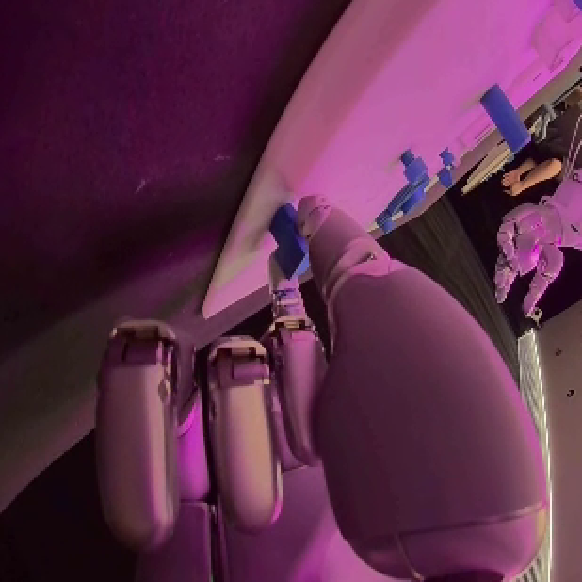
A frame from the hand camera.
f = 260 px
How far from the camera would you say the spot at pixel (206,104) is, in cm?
6.6
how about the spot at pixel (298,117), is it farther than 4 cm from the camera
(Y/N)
Y.
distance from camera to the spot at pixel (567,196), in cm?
22.2
